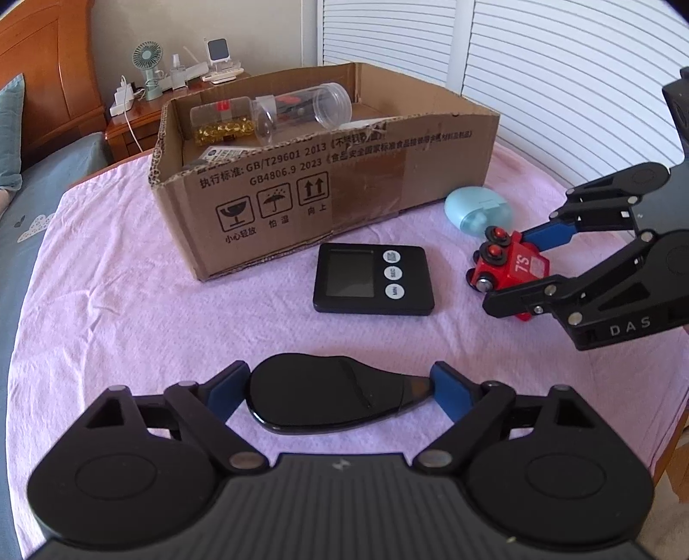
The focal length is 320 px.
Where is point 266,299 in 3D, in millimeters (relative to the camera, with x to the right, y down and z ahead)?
(-45, 6, 189)

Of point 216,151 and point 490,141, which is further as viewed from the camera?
point 216,151

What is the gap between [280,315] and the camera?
0.182 meters

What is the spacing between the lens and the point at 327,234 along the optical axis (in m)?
0.218

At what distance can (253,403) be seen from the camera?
131 mm

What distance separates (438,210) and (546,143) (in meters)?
0.402

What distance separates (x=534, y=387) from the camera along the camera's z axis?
148 mm

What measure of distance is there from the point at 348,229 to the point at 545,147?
0.478 metres

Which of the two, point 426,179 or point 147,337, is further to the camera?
point 426,179

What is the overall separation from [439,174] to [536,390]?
166mm

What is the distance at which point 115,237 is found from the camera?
0.751ft

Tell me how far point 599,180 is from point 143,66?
1138mm

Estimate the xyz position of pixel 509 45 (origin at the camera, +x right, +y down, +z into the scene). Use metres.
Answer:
(0.308, -0.447, 0.401)

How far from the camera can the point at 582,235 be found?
0.236m

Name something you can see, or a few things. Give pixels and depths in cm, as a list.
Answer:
- cardboard box (344, 189): 19.6 cm
- black timer (372, 278): 18.9 cm
- black glossy case (318, 396): 13.4 cm

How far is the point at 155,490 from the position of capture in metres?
0.044

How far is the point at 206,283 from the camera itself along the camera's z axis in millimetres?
196

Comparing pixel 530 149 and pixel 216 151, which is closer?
pixel 216 151
